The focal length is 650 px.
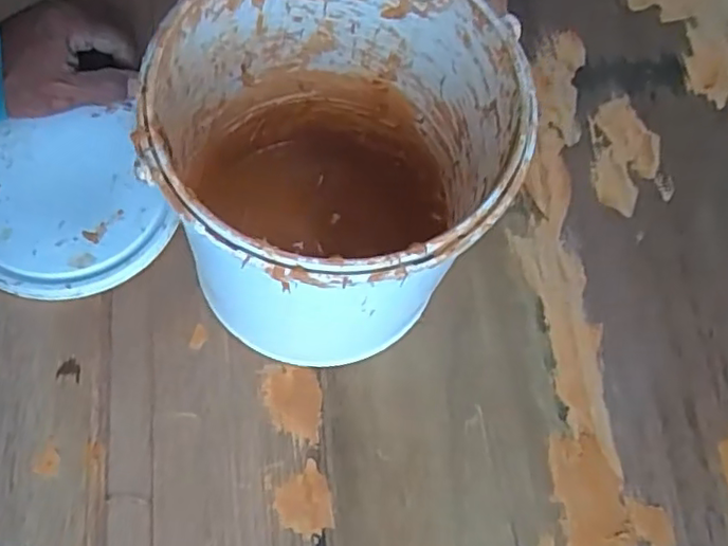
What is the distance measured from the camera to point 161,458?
413 millimetres

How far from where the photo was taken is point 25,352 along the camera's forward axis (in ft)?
1.378

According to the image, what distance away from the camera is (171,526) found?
15.80 inches

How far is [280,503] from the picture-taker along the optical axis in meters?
0.417

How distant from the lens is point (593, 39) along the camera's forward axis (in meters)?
0.572

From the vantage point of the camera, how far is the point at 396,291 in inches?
17.44

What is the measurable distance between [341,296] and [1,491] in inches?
9.95

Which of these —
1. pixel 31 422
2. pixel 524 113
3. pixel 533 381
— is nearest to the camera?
pixel 524 113

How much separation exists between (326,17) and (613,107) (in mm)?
281

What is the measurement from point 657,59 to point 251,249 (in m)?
0.453

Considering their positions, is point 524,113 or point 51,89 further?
point 51,89

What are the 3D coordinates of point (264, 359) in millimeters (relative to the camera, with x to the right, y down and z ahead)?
(-70, 60, 447)

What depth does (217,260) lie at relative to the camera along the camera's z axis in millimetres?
436

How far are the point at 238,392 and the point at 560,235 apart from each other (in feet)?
0.876

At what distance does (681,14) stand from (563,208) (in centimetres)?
22.5

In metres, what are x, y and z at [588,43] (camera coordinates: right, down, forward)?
(0.183, -0.190, 0.570)

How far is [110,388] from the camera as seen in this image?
0.426m

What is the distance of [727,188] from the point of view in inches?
21.05

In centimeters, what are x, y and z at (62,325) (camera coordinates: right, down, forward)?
(-20.8, 3.6, 43.1)

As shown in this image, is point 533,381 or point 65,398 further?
point 533,381

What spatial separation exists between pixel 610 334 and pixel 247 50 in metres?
0.316

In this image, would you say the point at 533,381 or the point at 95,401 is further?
the point at 533,381

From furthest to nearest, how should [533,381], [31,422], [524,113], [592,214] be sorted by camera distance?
[592,214]
[533,381]
[31,422]
[524,113]
